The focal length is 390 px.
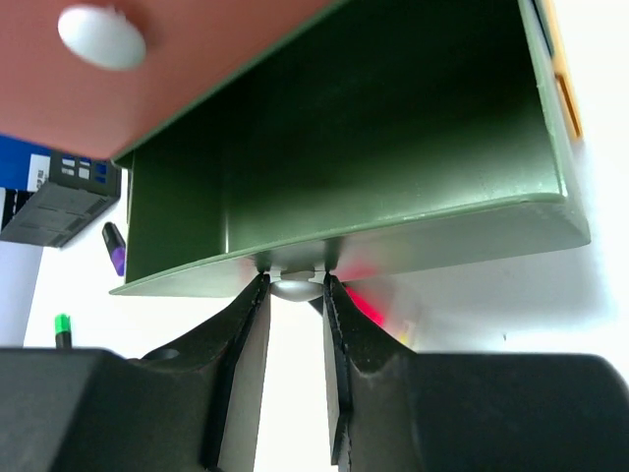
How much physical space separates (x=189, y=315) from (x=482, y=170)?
326 mm

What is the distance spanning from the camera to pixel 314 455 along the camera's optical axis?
0.261 meters

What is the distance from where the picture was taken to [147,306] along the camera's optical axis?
1.467 feet

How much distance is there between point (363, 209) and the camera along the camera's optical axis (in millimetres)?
171

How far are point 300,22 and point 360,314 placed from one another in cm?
8.5

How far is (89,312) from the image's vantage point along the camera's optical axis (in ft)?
1.833

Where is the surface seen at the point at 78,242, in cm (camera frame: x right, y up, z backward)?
(-39.7, -0.1, -64.0)

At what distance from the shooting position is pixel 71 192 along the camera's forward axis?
512 millimetres

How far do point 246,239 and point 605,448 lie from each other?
0.654 ft

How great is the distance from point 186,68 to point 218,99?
0.381 feet

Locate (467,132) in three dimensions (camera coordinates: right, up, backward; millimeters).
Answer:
(58, 42, -145)

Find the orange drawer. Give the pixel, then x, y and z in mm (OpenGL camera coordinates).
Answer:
[198,59], at (-38, 59, -123)

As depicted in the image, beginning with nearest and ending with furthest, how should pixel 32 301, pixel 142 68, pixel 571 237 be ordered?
pixel 571 237, pixel 142 68, pixel 32 301

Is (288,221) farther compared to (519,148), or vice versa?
(288,221)

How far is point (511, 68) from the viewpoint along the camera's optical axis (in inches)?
5.39

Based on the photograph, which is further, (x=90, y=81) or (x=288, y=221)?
(x=288, y=221)

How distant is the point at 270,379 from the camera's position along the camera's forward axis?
299 millimetres

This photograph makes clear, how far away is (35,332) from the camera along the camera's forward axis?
0.716 m
